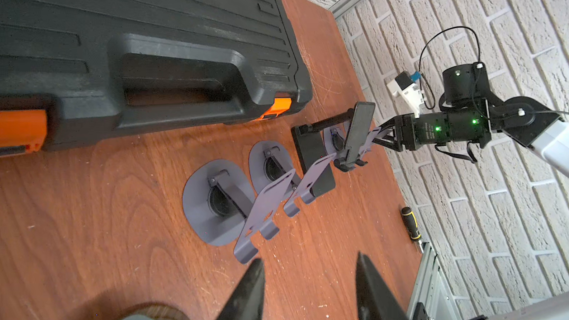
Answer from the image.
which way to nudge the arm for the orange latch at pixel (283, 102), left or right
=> left
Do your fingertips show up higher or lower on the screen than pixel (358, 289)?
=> higher
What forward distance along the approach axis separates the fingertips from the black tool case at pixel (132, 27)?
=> 13.2 centimetres
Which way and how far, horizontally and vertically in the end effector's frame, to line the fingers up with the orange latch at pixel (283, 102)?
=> left 3.8 centimetres, down 2.6 centimetres
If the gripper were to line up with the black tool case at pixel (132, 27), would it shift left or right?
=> left
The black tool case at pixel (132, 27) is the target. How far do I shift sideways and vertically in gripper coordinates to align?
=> left 13.5 centimetres, up 6.8 centimetres
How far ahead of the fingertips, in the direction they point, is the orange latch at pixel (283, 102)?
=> 22.6 centimetres
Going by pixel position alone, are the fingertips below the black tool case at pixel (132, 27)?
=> yes
